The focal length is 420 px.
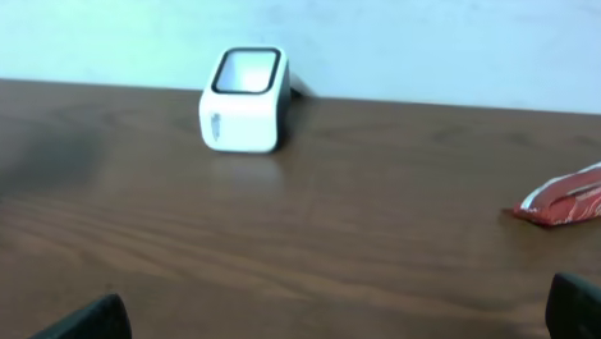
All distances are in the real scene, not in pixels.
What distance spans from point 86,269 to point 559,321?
1.134 ft

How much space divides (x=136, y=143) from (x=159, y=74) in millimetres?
180

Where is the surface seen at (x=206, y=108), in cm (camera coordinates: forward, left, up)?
(45.9, 10.1, 6.7)

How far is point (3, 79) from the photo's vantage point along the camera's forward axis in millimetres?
732

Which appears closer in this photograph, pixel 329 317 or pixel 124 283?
pixel 329 317

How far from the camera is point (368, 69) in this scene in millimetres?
555

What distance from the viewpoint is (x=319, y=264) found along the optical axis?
327 millimetres

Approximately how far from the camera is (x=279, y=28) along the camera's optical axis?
55.8 cm

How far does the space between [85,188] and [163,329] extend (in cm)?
21.7

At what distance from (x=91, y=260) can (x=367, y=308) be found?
0.23 m

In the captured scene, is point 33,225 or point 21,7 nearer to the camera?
point 33,225

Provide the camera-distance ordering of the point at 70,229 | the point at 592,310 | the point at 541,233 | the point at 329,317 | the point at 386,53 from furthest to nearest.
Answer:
the point at 386,53 → the point at 70,229 → the point at 541,233 → the point at 329,317 → the point at 592,310

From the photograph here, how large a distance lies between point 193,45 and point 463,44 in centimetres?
37.1

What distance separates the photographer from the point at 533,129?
481mm

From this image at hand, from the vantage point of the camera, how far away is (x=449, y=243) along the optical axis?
33.5 centimetres

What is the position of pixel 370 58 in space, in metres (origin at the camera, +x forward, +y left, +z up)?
(0.546, -0.093, 0.148)

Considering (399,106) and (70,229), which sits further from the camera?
(399,106)

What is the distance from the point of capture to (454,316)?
27.6 cm

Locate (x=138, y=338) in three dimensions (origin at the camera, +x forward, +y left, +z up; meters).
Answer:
(0.284, 0.108, -0.113)

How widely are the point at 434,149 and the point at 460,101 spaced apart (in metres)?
0.13

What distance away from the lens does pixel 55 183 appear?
451 millimetres

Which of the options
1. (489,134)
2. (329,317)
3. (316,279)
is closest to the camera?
(329,317)

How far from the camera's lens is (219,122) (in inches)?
18.28
